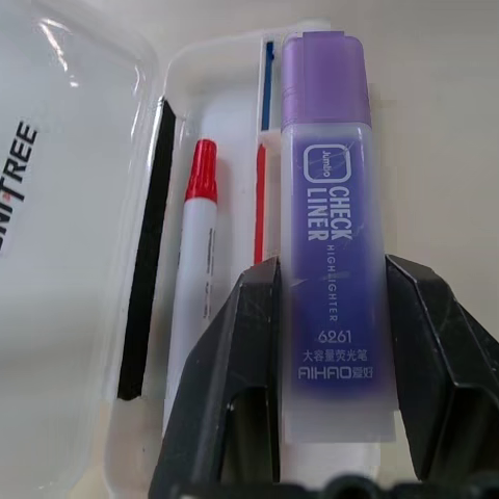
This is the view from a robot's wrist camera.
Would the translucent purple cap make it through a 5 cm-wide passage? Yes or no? yes
